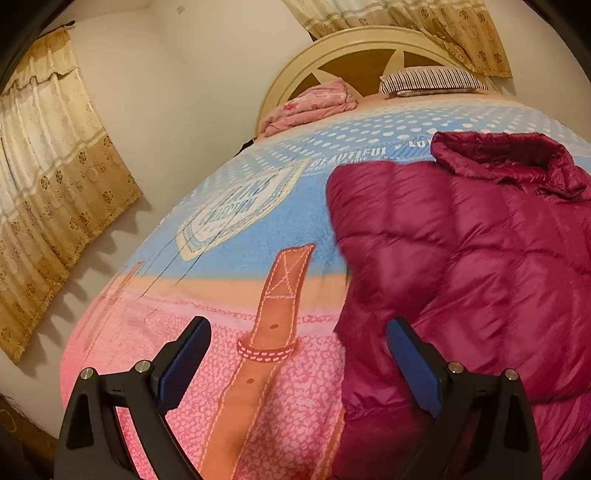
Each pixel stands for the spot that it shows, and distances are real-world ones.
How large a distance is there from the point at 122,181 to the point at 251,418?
1545 millimetres

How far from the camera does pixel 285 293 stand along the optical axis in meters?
0.22

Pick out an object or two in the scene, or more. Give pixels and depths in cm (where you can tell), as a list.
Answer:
- folded pink quilt (310, 105): 99.4 cm
- cream arched wooden headboard (355, 55)
- magenta quilted puffer jacket (480, 259)
- striped pillow (432, 79)

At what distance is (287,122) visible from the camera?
41.27 inches

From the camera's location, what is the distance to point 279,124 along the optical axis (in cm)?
107.3

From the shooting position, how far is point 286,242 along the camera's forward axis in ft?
0.93

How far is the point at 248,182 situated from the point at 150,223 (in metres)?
1.20

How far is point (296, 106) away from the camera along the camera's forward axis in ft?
3.36

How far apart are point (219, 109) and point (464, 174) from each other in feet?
6.60

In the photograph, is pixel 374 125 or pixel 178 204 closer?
pixel 374 125

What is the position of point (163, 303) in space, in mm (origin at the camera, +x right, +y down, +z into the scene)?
(-195, 73, 289)

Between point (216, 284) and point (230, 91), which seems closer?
point (216, 284)

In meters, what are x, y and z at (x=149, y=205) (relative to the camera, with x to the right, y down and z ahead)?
(-1.031, -0.342, 1.328)

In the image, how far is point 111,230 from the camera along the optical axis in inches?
42.44

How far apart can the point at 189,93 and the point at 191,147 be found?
1.896ft

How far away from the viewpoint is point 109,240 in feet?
3.50

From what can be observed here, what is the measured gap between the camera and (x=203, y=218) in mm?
491

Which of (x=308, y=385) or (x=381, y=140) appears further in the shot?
(x=381, y=140)
